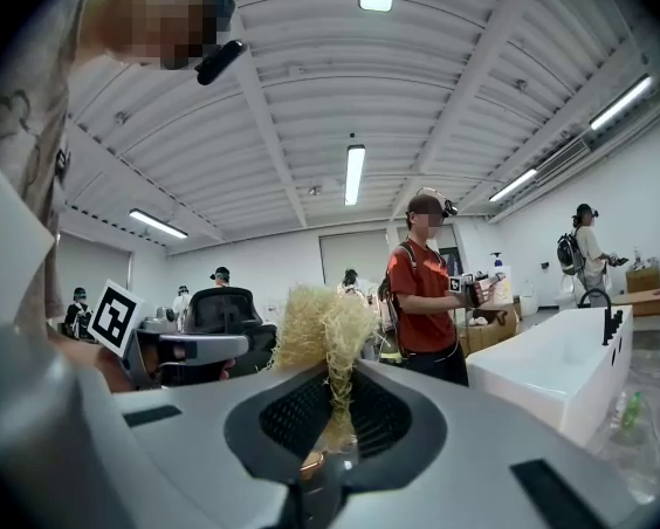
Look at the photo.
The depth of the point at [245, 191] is 2.507 meters.
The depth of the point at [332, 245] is 3.791 meters.
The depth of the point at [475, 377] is 0.722 meters.
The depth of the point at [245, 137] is 1.600 meters.
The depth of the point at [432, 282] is 0.799 meters.
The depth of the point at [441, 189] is 2.855 meters.
